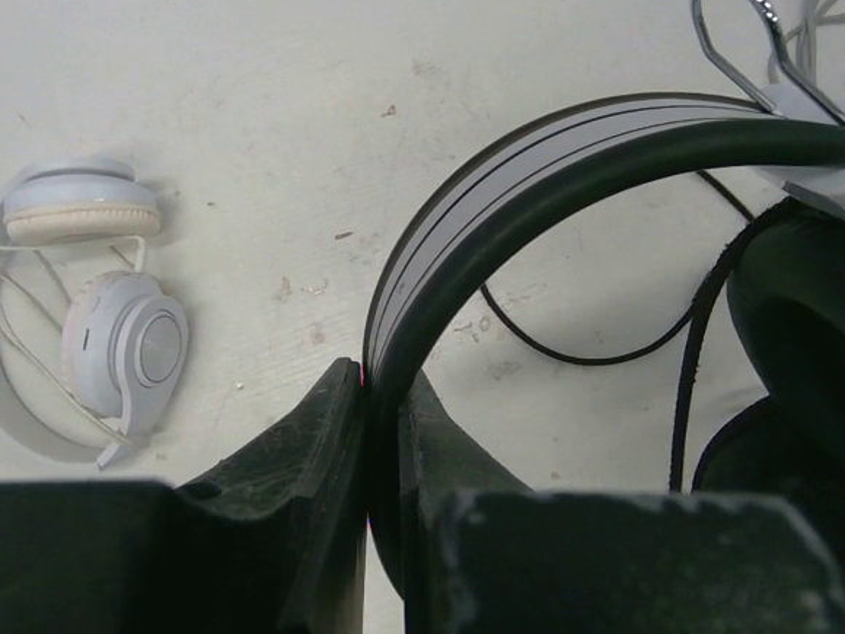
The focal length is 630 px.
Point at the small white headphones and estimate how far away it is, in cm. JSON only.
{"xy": [70, 200], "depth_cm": 37.3}
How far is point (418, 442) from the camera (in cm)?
9.3
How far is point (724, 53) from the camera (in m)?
0.422
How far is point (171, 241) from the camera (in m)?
0.443
